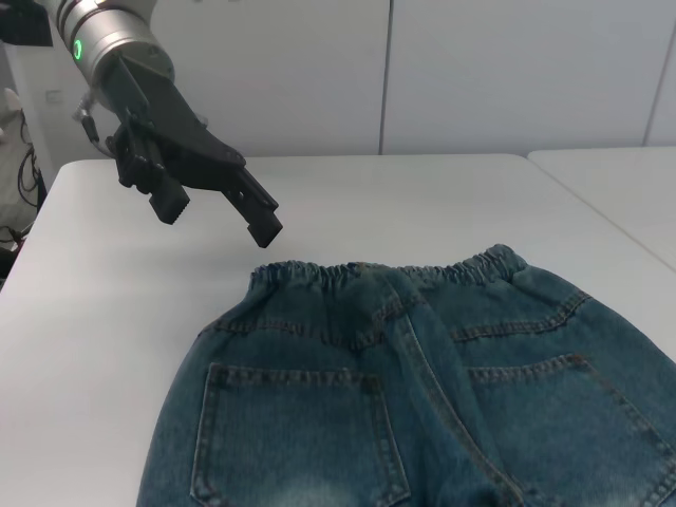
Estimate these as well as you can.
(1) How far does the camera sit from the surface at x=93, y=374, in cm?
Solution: 42.4 cm
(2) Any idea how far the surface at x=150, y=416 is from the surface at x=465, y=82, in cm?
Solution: 57.4 cm
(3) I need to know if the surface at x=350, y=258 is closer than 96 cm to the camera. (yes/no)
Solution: Yes
